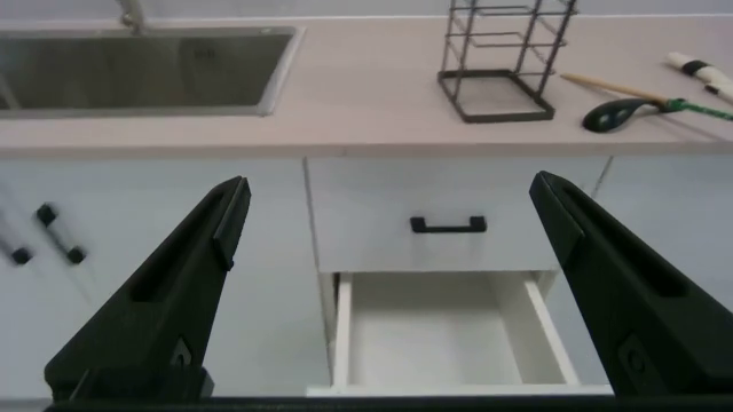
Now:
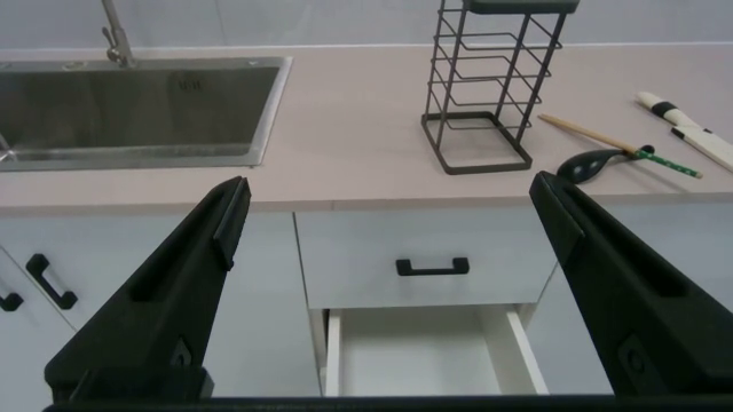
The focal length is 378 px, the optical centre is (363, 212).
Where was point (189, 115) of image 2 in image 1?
[201, 84]
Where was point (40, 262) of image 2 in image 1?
[46, 214]
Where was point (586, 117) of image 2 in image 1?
[611, 76]
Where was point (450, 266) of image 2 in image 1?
[467, 223]
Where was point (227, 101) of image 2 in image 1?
[239, 70]
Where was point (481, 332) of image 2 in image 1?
[496, 304]
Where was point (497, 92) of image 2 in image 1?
[515, 53]
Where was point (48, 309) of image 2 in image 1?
[57, 265]
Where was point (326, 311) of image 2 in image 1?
[337, 276]
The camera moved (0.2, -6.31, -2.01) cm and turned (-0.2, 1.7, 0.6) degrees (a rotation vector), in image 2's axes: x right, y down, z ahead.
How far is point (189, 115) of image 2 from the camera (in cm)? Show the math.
Match in image 1: (201, 84)
Lens distortion: small
Corrected for the turn = (201, 84) rotated by (0.2, -1.7, -0.6) degrees = (186, 83)
Parallax in y = 83 - 115 = -32 px
Pixels from centre = 83 - 212 = -129 px
Depth = (focal length × move down - pixels from centre × move ahead) / parallax = (378 × (-6.31) - (-129) × (-2.01)) / (-32) = (-2385.18 - 259.29) / (-32) = -2644.47 / (-32) = 82.6 cm
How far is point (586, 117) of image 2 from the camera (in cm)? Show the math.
Match in image 1: (611, 76)
Lens distortion: small
Corrected for the turn = (611, 76) rotated by (0.2, -1.7, -0.6) degrees = (594, 75)
Parallax in y = 75 - 117 = -42 px
Pixels from centre = 75 - 212 = -137 px
Depth = (focal length × move down - pixels from centre × move ahead) / parallax = (378 × (-6.31) - (-137) × (-2.01)) / (-42) = (-2385.18 - 275.37) / (-42) = -2660.55 / (-42) = 63.3 cm
